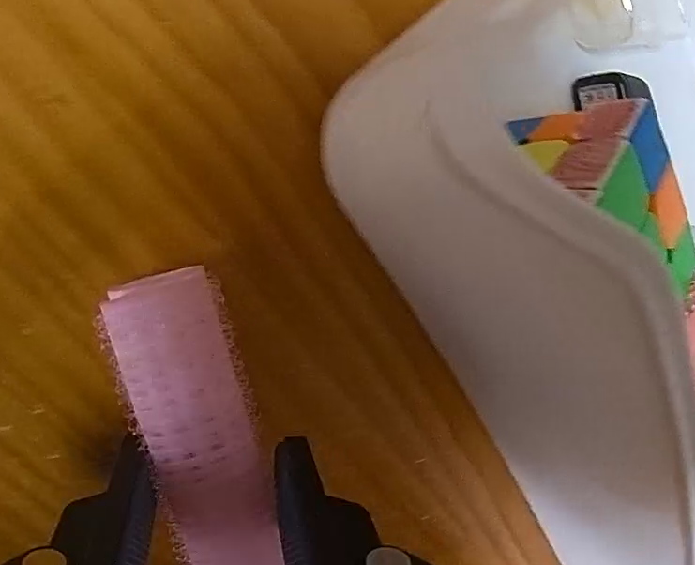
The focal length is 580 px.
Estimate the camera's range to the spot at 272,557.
11.2cm

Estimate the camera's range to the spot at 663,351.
7.8cm

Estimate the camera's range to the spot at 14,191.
10.0cm

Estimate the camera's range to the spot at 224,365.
10.4cm

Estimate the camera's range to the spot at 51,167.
10.4cm

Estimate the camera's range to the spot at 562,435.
13.2cm

